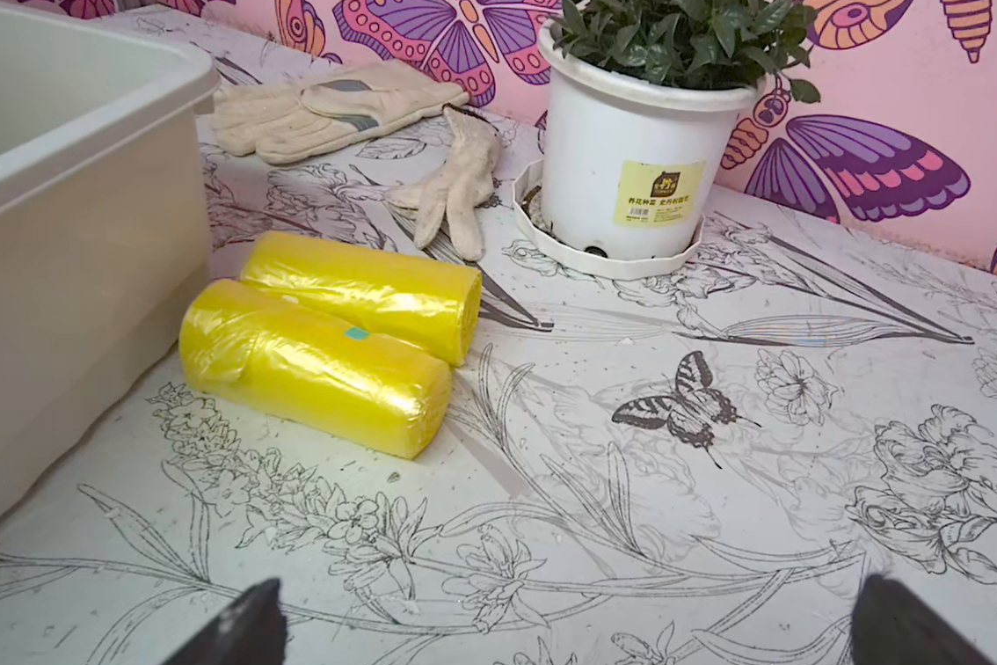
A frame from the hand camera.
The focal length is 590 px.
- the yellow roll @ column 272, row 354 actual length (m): 0.14
